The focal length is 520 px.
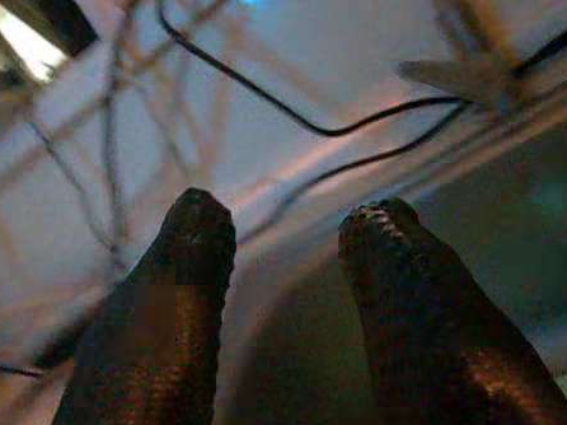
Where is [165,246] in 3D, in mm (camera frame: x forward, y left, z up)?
(81, 19, -5)

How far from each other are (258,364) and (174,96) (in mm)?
257

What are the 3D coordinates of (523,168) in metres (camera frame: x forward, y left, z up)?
(0.343, -0.159, 0.030)

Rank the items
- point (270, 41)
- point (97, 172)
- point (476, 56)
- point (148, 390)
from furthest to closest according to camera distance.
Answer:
point (97, 172) → point (270, 41) → point (476, 56) → point (148, 390)

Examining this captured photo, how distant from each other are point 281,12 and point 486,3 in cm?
16.1

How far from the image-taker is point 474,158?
0.355 metres

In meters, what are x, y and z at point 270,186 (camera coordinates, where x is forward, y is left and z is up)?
(0.494, 0.013, 0.026)

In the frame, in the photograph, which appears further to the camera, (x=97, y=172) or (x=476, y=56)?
(x=97, y=172)

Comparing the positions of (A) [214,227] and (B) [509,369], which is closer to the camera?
(B) [509,369]

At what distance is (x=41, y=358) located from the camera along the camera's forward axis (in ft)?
1.848

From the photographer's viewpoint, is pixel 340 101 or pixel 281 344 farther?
pixel 340 101

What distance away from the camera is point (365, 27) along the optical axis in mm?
412

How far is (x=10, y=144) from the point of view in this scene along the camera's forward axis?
1.635ft

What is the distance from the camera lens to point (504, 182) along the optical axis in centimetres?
35.0

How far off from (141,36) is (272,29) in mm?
116

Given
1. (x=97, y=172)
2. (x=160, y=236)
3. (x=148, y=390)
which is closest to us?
(x=148, y=390)

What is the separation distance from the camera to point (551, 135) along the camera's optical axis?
0.333 metres

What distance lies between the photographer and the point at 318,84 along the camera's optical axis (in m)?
0.443

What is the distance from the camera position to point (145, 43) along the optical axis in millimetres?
435

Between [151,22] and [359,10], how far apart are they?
17.7 centimetres

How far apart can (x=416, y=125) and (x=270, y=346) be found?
0.708 ft

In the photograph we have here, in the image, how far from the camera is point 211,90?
18.24 inches

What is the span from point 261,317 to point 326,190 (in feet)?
0.483
